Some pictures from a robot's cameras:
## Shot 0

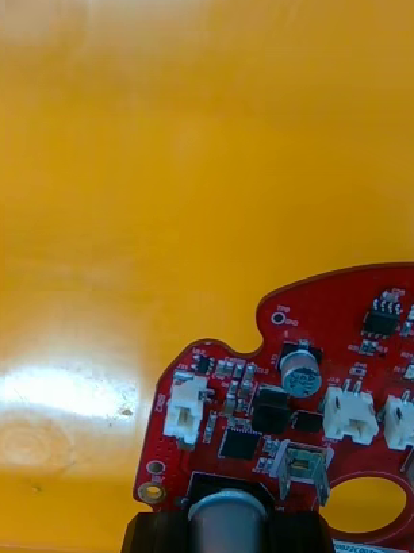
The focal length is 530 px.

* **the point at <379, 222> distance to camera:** 17 centimeters
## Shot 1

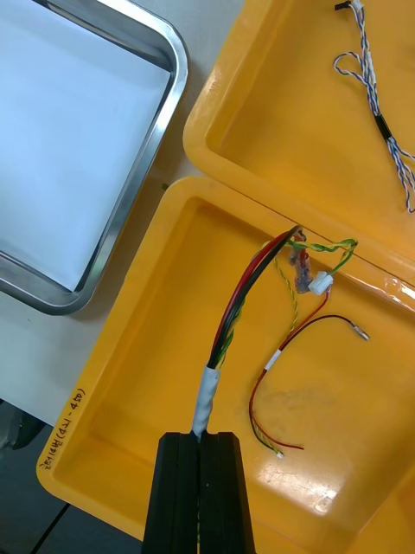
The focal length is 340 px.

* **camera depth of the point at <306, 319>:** 31 centimeters
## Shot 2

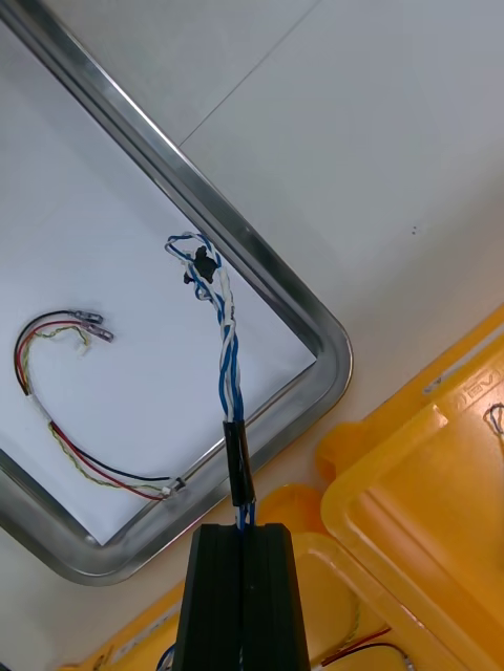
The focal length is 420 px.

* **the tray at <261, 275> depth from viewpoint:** 26 centimeters
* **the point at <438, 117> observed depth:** 25 centimeters
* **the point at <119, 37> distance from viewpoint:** 24 centimeters
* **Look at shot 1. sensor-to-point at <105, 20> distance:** 27 centimeters
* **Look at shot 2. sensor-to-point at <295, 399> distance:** 27 centimeters
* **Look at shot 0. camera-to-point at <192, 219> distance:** 17 centimeters
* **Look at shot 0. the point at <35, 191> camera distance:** 17 centimeters
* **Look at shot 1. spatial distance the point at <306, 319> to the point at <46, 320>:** 26 centimeters
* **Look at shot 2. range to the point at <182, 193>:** 25 centimeters
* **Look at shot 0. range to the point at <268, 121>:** 16 centimeters
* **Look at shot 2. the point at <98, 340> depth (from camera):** 28 centimeters
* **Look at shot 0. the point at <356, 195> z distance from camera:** 17 centimeters
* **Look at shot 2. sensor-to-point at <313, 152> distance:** 26 centimeters
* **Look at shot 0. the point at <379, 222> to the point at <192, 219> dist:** 6 centimeters
